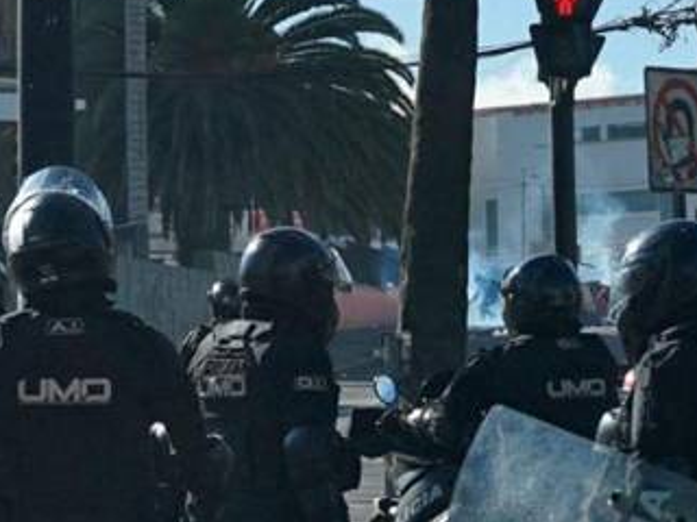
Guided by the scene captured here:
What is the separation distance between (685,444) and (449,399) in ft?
7.93

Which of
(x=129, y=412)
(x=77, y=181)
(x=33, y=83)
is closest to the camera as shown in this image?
(x=129, y=412)

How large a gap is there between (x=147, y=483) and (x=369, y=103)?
1679 inches

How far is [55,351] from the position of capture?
19.6 ft

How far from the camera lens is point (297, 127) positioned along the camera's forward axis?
47654mm

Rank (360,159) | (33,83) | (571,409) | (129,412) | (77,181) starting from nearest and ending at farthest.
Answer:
1. (129,412)
2. (77,181)
3. (571,409)
4. (33,83)
5. (360,159)

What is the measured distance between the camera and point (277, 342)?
7687 millimetres

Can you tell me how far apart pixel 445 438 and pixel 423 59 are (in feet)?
16.6

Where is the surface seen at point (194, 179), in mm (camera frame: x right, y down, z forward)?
(-2910, -1549, 47586)

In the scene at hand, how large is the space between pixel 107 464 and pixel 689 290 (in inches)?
61.3

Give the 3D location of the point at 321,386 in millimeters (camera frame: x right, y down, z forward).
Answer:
(-83, 381, 7649)

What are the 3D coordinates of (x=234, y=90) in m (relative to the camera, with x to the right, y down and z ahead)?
(-2.17, -3.24, 47.64)

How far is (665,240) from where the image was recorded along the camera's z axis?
21.5 feet

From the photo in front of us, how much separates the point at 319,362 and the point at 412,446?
1281 mm

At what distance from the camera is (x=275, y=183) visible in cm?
4761

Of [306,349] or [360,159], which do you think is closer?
[306,349]

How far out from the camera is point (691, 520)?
6.12 meters

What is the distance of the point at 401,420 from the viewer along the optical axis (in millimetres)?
8872

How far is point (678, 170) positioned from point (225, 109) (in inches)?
1283

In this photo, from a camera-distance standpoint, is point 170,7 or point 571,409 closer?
point 571,409

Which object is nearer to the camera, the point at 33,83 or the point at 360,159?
the point at 33,83

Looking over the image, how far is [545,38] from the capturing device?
1301 centimetres

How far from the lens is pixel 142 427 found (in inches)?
238
